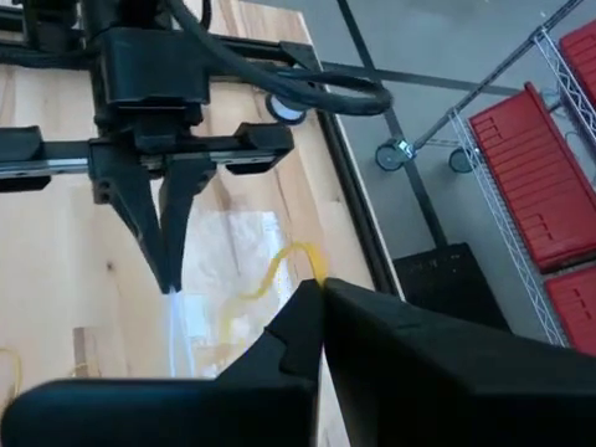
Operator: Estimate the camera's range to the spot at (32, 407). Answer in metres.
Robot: around 0.033 m
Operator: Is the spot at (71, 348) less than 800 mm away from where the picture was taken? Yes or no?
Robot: yes
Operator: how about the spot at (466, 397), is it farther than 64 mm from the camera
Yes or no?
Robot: no
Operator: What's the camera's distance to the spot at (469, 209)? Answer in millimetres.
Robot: around 1830 mm
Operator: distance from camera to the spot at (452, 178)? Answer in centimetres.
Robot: around 189.0 cm
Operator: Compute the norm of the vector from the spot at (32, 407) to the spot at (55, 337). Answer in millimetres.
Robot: around 399 mm
